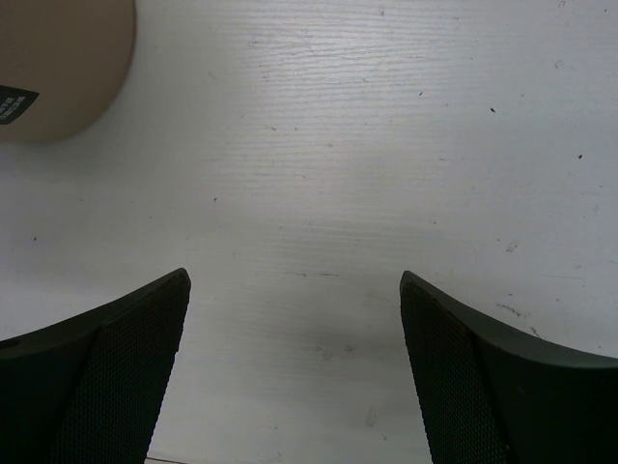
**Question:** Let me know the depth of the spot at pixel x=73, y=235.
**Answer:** 268 millimetres

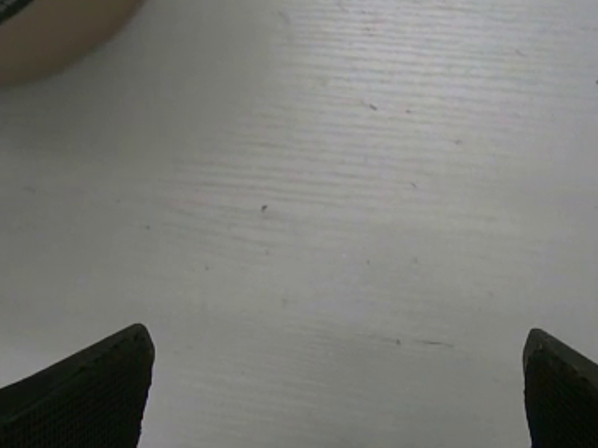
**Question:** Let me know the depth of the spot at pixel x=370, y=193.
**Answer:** 268 millimetres

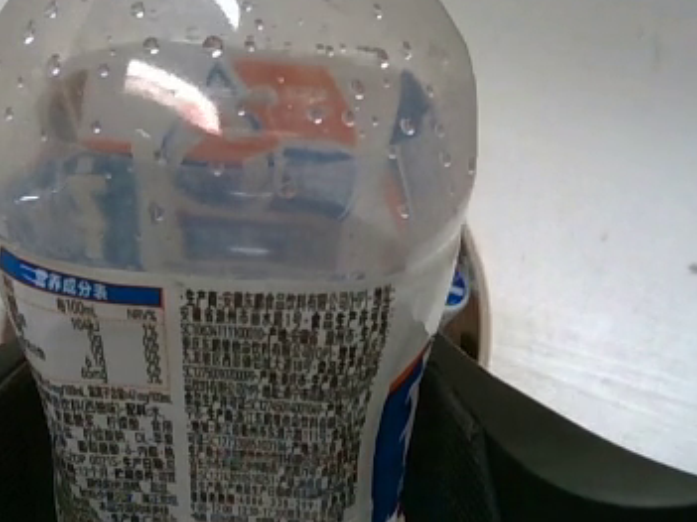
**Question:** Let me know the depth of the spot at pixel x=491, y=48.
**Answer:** 589 millimetres

